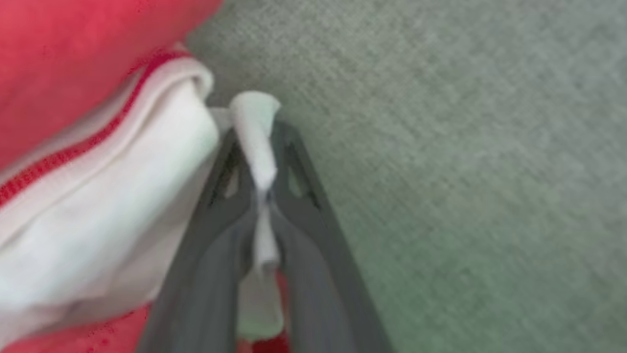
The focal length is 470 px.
Range to the spot at pixel (404, 93)? [inches]
=> 3.6
Range to the spot at pixel (304, 90)? [inches]
=> 3.6
Range to the spot at pixel (1, 65)? [inches]
=> 2.5
Range to the spot at pixel (81, 260)? [inches]
=> 3.0
Range to the spot at pixel (120, 70)? [inches]
=> 2.8
Range to the spot at pixel (353, 8)? [inches]
=> 3.4
How far would I have to move to get from the spot at pixel (81, 260) to the spot at pixel (494, 177) in a straight line? [inches]
=> 3.1
What is the direct line distance between the spot at pixel (120, 70) and the spot at pixel (1, 65)? [inches]
=> 0.7
